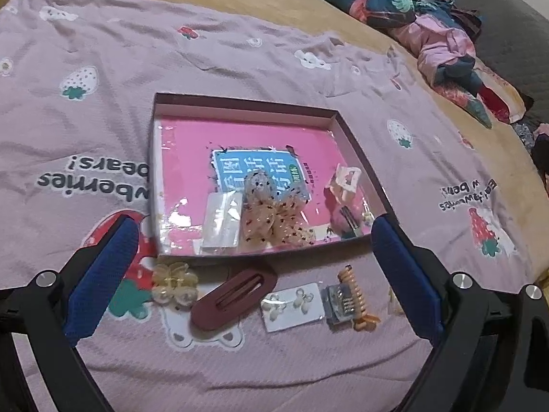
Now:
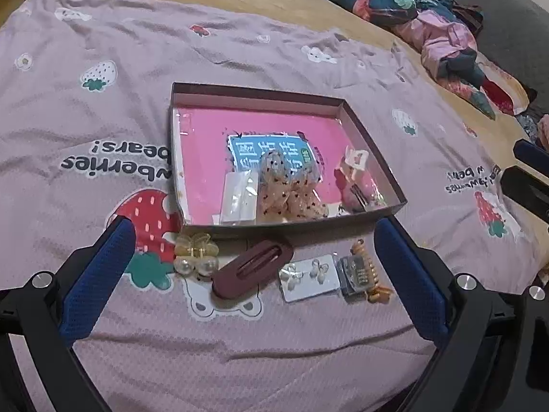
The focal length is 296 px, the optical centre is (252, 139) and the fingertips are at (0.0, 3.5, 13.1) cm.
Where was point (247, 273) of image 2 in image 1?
[227, 304]
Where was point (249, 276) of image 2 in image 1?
[229, 307]
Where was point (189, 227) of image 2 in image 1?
[166, 256]
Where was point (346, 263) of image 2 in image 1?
[332, 291]
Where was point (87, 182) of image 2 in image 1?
[63, 201]
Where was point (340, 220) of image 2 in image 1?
[327, 247]
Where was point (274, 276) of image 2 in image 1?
[255, 305]
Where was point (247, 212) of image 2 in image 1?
[229, 238]
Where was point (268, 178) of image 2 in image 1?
[252, 200]
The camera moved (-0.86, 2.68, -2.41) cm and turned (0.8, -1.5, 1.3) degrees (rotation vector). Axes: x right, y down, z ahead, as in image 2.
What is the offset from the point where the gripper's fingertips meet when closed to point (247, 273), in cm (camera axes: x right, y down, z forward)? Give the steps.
Match in image 1: (227, 304)
Lens distortion: too large to triangulate
Depth by eye: about 26.3 cm
Right of the camera: about -0.5 cm
Down from the camera: about 12.9 cm
Offset = (right, down, depth) - fingertips = (-0.5, 12.9, 26.3) - (0.0, 3.5, 13.1) = (-0.5, 9.4, 13.2) cm
Would closing now pinch that exact spot? no
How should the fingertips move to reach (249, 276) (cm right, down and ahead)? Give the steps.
Match in image 1: (229, 307)
Lens distortion: too large to triangulate
Depth by eye: about 26.0 cm
Right of the camera: about -0.3 cm
Down from the camera: about 13.1 cm
Offset = (right, down, depth) - fingertips = (-0.3, 13.1, 26.0) - (0.0, 3.5, 13.1) = (-0.3, 9.6, 12.9) cm
Would closing now pinch that exact spot? no
